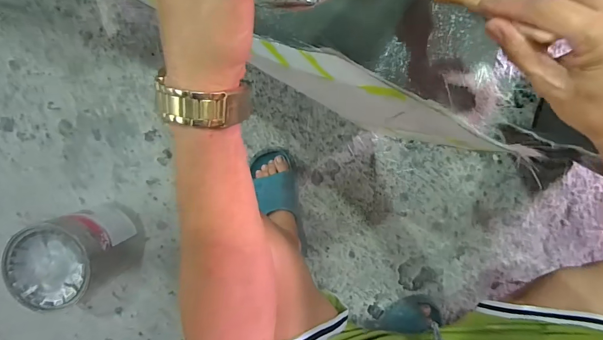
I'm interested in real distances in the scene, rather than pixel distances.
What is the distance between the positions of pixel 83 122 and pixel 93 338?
50.8 centimetres

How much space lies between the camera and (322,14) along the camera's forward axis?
449 mm

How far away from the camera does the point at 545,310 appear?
1.776ft

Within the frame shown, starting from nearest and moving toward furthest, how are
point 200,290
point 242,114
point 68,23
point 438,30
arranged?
point 242,114
point 200,290
point 438,30
point 68,23

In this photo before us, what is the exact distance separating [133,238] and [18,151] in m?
0.35

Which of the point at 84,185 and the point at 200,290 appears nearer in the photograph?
the point at 200,290

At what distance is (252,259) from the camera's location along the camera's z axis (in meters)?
0.27

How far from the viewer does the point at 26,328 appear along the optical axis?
2.719 feet

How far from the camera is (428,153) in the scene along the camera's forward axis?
0.79 metres

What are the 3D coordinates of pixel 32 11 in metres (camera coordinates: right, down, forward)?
(-0.591, -0.348, 0.766)

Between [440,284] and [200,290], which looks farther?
[440,284]

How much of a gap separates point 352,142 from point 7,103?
0.79m

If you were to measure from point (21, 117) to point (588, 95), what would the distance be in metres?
1.01

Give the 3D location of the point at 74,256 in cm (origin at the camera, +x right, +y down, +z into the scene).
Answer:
(-40.2, 15.2, 62.7)

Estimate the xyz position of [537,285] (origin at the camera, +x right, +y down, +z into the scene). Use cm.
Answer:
(39.8, 19.3, 59.9)

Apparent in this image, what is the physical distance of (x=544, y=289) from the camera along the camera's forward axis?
1.913 ft

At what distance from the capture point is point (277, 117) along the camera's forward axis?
800mm

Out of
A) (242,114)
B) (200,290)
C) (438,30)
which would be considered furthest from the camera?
(438,30)

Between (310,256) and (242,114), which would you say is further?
(310,256)

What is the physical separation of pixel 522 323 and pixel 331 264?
0.39 meters

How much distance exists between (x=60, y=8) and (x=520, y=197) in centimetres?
110.9

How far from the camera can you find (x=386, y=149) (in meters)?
0.79

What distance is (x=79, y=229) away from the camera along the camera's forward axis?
63.3cm
